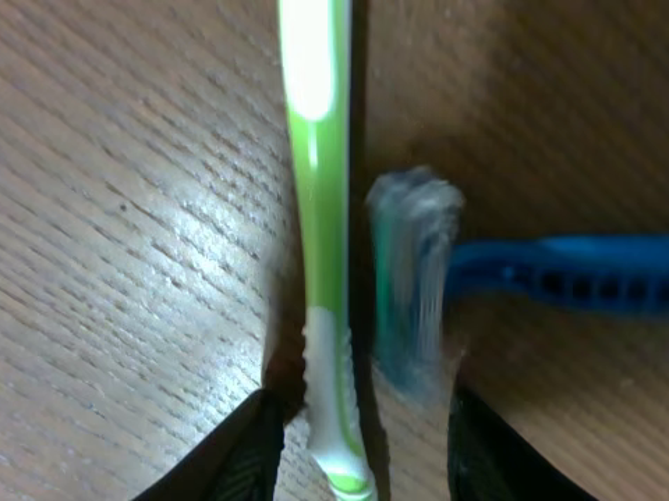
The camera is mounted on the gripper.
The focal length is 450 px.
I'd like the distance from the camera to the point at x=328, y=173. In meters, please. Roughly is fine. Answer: approximately 0.07 meters
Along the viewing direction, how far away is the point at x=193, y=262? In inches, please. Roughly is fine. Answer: approximately 3 inches
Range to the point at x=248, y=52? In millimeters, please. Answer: approximately 73 millimeters
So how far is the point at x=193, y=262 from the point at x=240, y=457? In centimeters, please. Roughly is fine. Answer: approximately 4 centimeters
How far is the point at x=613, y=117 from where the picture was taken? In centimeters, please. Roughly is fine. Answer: approximately 7 centimeters
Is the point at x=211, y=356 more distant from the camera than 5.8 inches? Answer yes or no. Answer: no
